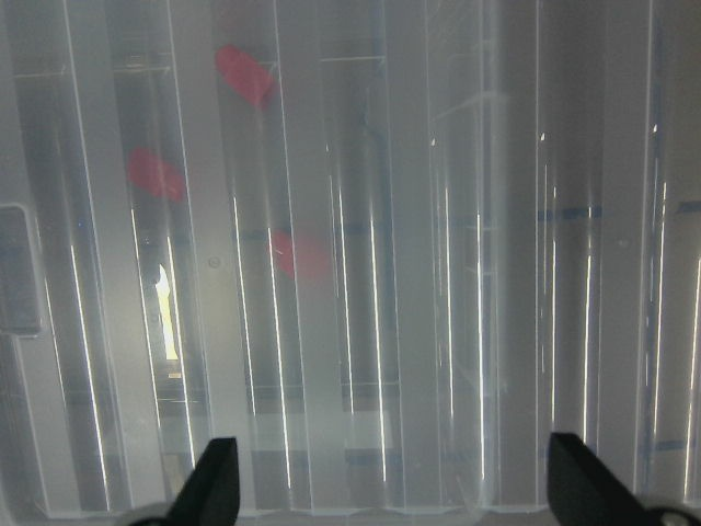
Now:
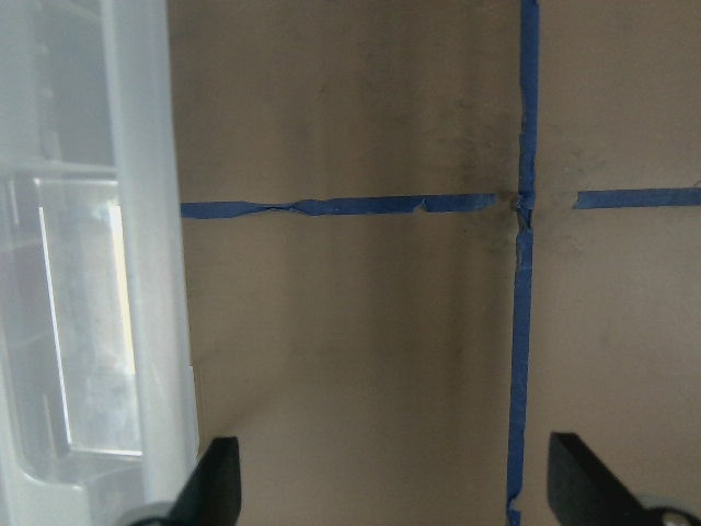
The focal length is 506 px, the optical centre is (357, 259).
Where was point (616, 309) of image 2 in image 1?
out of view
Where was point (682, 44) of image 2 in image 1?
out of view
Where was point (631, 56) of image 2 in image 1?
out of view
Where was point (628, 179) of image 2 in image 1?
out of view
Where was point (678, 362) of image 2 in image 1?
out of view
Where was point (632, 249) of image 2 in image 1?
out of view
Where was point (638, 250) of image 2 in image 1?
out of view
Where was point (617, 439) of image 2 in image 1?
out of view
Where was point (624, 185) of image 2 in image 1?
out of view
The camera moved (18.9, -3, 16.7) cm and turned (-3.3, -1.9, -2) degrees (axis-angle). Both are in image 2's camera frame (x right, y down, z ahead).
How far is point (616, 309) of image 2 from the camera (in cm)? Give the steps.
Same point in image 1: out of view, so can't triangulate
Estimated depth ≈ 30.3 cm
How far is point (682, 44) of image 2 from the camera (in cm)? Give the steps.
Same point in image 1: out of view, so can't triangulate
Estimated depth ≈ 27.0 cm
